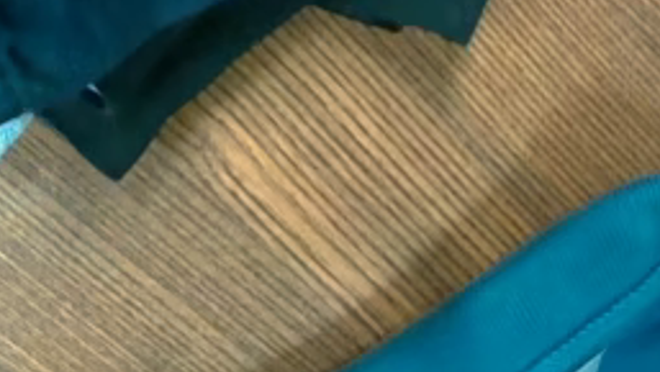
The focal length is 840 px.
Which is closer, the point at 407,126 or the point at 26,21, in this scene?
the point at 26,21

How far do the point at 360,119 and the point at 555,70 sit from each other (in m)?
0.05

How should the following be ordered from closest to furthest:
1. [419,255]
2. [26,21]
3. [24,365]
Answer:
1. [26,21]
2. [24,365]
3. [419,255]

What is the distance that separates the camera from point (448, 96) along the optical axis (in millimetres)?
205

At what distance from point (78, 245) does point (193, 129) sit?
37 mm

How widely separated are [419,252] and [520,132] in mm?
38

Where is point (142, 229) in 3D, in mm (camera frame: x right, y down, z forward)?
(-43, 10, 189)

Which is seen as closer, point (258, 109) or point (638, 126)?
point (258, 109)

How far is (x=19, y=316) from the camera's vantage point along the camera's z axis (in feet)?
0.60

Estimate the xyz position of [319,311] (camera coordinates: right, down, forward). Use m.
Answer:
(-0.003, 0.030, 0.203)

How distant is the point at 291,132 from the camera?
0.20m

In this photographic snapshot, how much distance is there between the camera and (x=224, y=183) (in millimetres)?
193

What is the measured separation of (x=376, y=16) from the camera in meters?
0.17

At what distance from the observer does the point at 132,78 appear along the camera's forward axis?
14.2cm

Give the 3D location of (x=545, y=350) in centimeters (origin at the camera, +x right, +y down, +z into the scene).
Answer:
(4.9, 3.8, 20.6)

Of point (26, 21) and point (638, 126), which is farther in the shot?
point (638, 126)

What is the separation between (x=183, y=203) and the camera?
0.19m

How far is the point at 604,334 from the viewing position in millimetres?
212

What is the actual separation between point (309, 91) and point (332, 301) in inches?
1.99

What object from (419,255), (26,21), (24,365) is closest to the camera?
(26,21)

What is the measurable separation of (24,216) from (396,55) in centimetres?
9.4

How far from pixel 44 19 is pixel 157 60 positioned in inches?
1.22

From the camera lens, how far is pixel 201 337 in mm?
196
